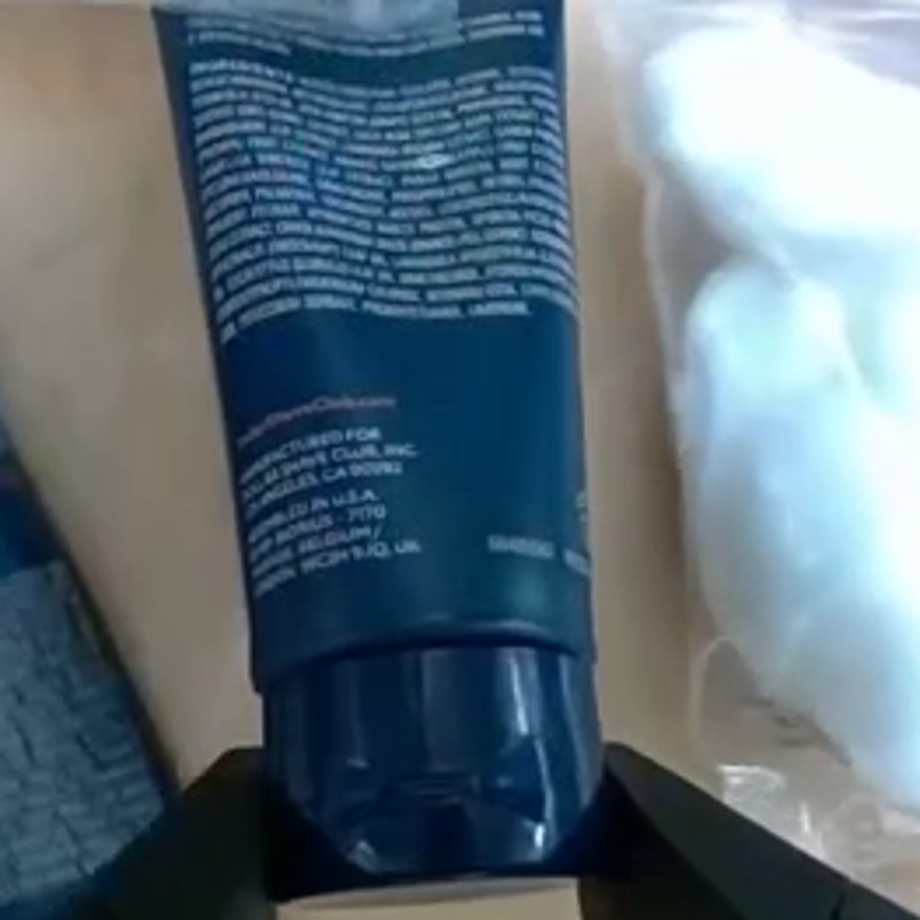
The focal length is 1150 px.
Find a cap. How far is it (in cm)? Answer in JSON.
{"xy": [418, 750], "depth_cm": 8.5}
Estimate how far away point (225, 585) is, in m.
0.132
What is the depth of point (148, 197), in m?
0.139
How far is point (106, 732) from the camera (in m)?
0.117
